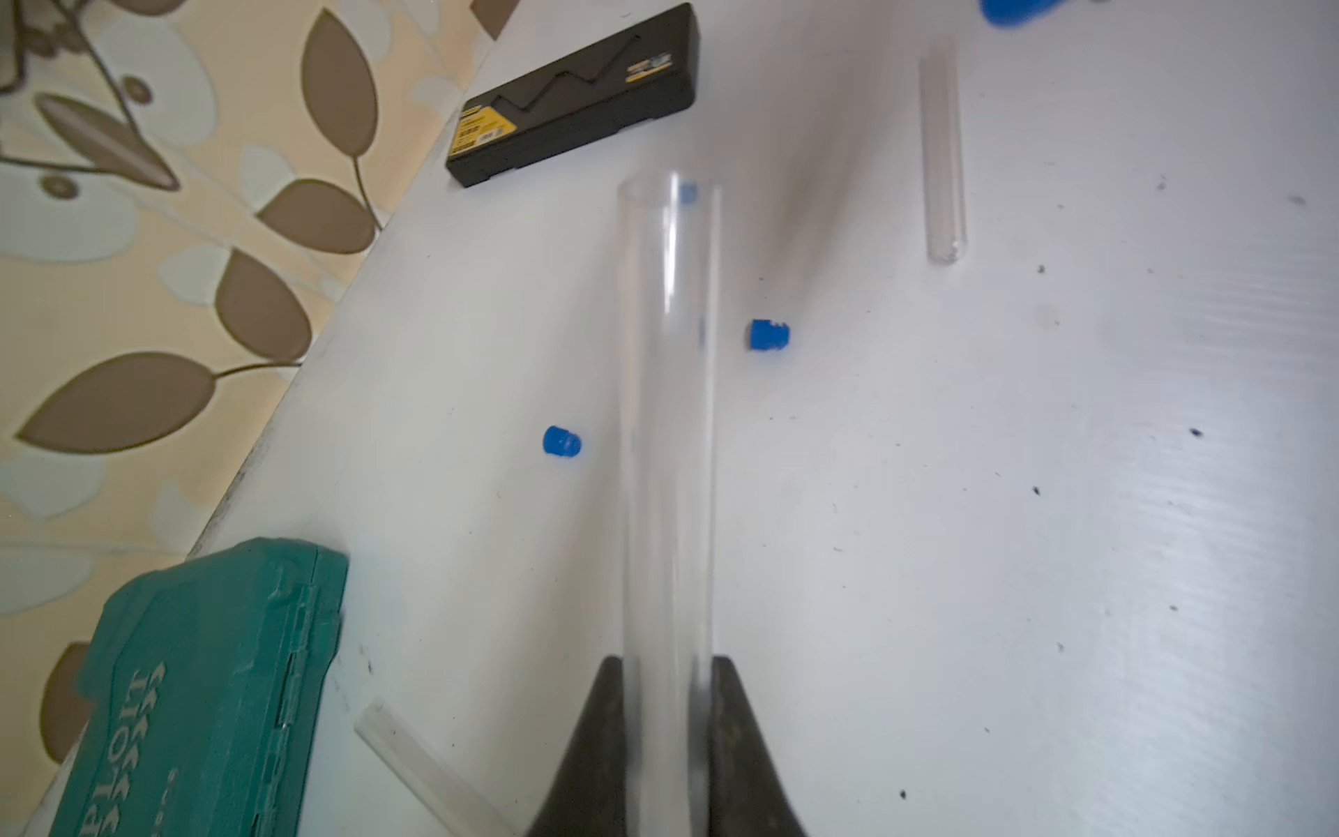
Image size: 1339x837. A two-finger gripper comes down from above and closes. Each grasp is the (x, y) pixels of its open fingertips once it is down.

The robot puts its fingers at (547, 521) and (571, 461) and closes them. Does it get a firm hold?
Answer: No

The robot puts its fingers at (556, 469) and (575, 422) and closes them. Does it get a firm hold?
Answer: Yes

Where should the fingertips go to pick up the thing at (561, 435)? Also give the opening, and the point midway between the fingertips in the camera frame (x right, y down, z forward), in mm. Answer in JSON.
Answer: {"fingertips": [[554, 474], [577, 418]], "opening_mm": 36, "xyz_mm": [-63, 16, 290]}

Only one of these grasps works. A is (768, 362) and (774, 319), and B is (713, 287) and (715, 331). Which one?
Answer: A

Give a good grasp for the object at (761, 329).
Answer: [[769, 369], [773, 312]]

